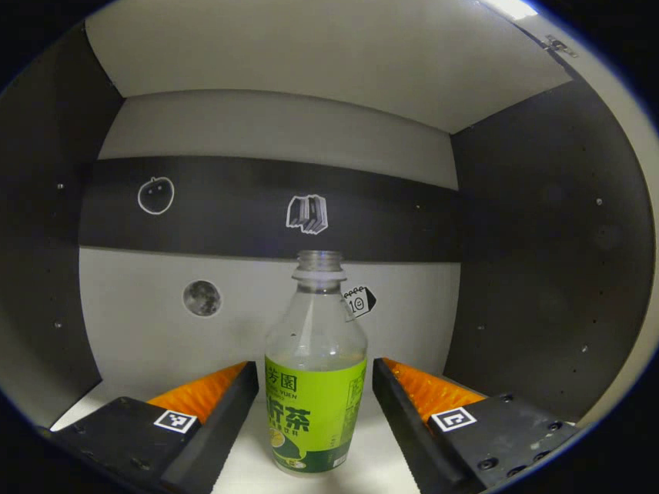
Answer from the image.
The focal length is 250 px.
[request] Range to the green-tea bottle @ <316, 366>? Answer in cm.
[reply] It's about 10.8 cm away.
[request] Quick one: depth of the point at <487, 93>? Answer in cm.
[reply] Maybe 20.2 cm.
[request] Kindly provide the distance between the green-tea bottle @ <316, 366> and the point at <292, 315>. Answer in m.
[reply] The distance is about 0.034 m.
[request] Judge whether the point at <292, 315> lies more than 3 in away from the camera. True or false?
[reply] true
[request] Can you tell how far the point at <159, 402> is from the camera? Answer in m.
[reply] 0.077 m, roughly.
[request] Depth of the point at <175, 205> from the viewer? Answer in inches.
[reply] Approximately 8.4 in.
